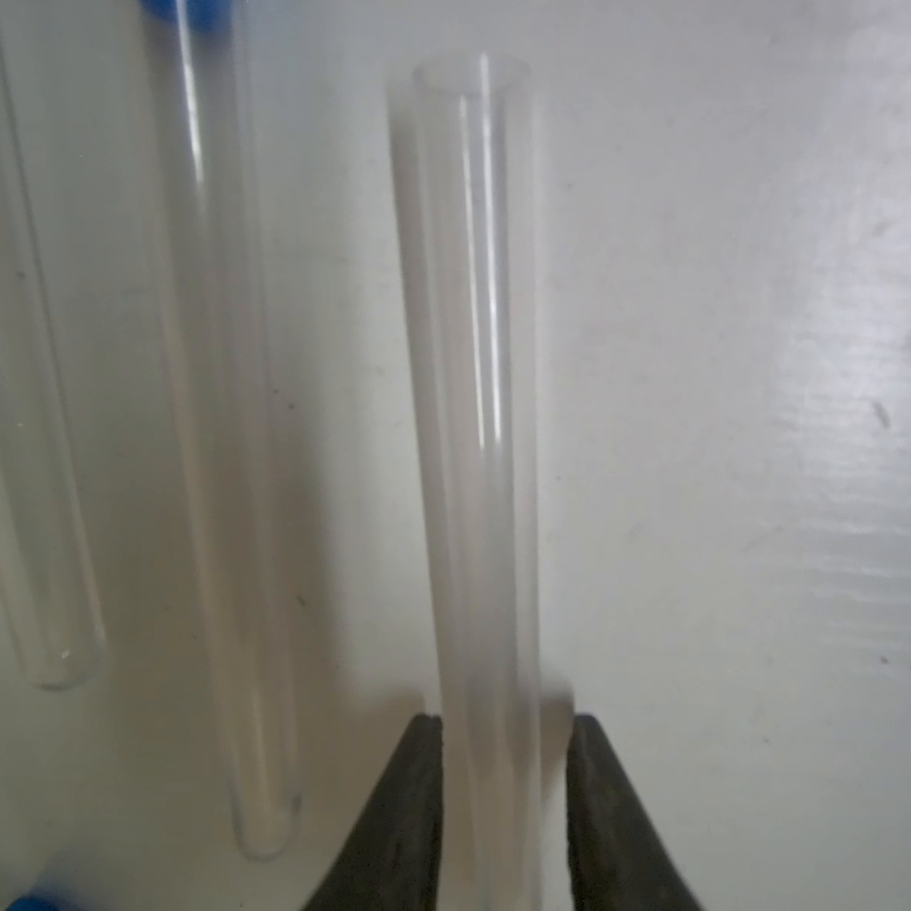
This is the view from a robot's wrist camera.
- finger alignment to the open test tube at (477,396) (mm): 5 left; 58 up
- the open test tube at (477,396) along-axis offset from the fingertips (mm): 17
